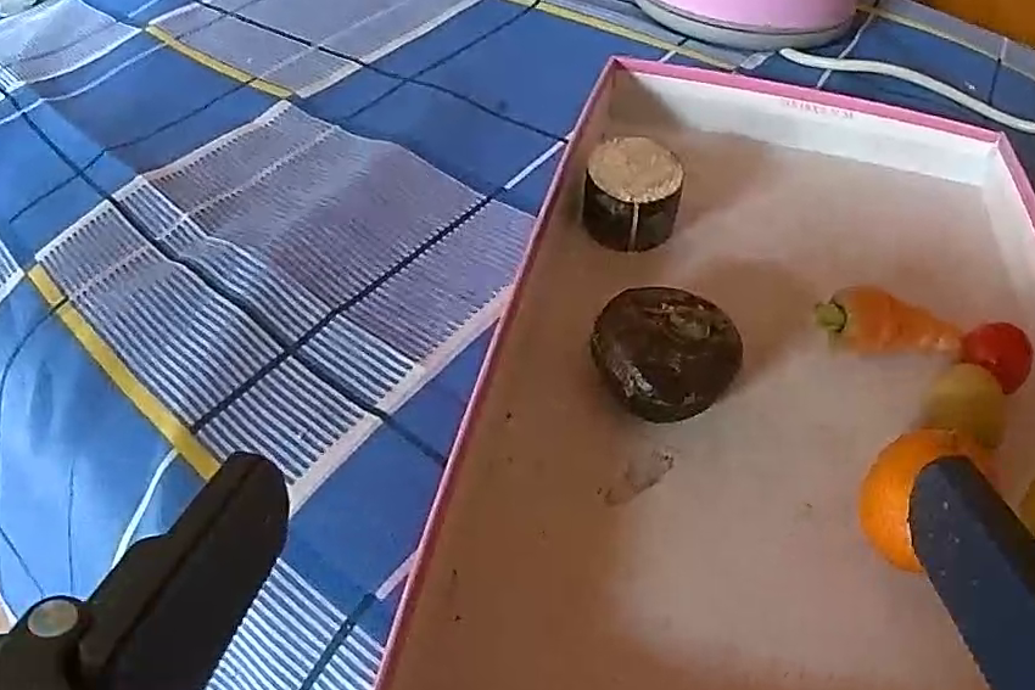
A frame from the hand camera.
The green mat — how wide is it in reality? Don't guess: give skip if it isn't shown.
skip
Locate an orange and estimate the distance from the camera (meters). Don't guess: give skip if it isn't shown.
(890,504), 0.166 m
Find a red fruit and give the pixel. Don't guess: give skip if it isn't shown.
(1002,352)
